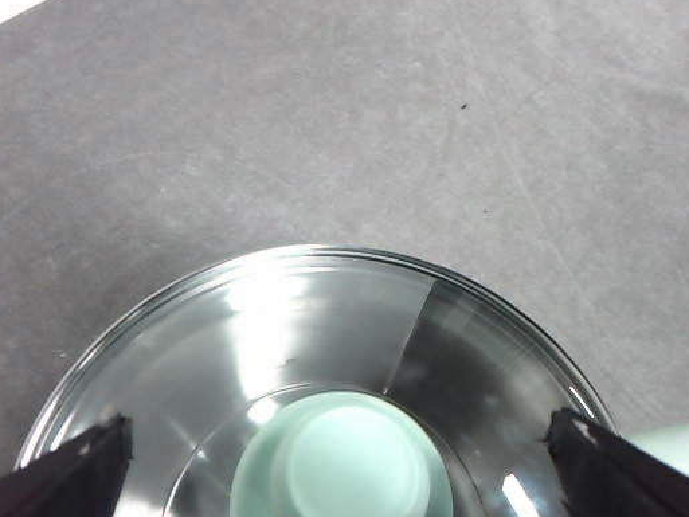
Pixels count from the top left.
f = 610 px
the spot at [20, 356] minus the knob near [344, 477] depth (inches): 7.8
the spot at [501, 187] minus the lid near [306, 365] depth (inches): 7.5
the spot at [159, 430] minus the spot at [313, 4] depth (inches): -11.4
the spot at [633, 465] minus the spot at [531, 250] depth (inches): -11.0
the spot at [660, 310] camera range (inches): 14.1
